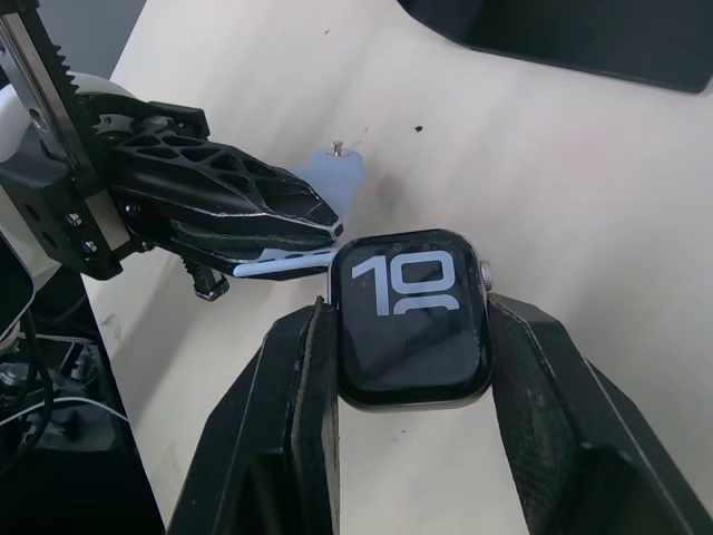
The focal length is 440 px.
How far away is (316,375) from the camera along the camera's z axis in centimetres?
7.0

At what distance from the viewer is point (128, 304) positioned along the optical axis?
0.333m

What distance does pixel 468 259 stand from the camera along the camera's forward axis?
94 millimetres

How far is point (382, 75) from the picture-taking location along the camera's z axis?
0.225m

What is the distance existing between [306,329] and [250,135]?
24.2 centimetres

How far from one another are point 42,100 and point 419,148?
136mm

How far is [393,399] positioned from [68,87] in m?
0.115

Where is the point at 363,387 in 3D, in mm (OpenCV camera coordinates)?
(1, 25, 88)

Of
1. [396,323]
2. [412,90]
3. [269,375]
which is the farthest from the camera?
[412,90]

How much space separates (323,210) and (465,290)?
1.76 inches

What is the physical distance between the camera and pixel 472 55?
0.621ft

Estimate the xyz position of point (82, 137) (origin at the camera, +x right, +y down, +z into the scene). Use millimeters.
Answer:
(-76, -35, 121)

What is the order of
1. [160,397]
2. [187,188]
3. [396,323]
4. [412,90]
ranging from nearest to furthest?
[396,323] < [187,188] < [412,90] < [160,397]

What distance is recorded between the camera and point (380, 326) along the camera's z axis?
93 millimetres

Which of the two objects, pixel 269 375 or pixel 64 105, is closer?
pixel 269 375

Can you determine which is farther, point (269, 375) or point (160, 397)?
point (160, 397)

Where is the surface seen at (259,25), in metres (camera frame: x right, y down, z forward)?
(-0.075, -0.183, 0.337)

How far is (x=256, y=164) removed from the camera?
0.125m

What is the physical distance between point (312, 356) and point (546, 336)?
0.039 m

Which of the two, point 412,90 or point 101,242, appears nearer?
point 101,242

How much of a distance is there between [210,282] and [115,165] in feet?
0.195

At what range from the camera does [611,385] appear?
2.50 inches

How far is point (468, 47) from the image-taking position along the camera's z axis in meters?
0.188
